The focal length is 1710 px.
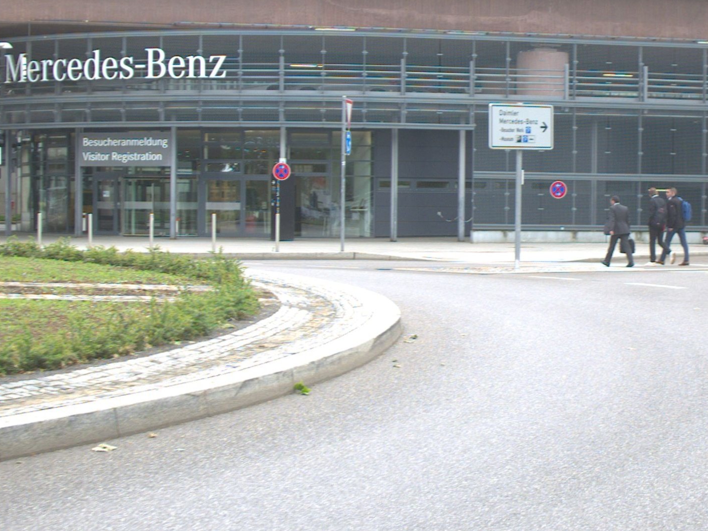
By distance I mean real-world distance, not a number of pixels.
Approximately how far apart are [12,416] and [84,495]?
6.69ft

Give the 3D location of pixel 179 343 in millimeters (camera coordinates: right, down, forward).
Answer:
(-1397, 625, 13705)

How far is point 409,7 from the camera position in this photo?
211ft

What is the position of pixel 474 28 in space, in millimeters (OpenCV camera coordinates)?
(4567, -8927, 64717)

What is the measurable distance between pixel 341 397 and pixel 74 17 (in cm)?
5160

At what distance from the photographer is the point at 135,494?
8541 mm

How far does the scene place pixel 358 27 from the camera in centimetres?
6377

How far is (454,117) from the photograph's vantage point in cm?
5906

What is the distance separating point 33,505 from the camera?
8.10 meters

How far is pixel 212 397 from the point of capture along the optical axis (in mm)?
10905

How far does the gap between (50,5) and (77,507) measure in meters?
55.5

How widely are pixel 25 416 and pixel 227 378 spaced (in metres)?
1.96

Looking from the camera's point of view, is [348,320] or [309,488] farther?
[348,320]

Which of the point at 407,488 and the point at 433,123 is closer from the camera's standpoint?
the point at 407,488

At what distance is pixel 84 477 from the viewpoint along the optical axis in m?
8.86

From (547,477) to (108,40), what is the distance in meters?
59.9

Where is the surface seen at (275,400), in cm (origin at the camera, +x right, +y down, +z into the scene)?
(-53, 91, 1154)

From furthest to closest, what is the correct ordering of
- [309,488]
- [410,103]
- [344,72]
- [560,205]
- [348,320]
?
[344,72] → [560,205] → [410,103] → [348,320] → [309,488]

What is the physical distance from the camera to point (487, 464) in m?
9.56

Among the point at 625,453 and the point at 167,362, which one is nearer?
the point at 625,453

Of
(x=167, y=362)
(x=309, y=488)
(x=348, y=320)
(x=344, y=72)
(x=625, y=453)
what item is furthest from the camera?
(x=344, y=72)

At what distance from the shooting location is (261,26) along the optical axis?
208ft

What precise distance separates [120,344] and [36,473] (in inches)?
155
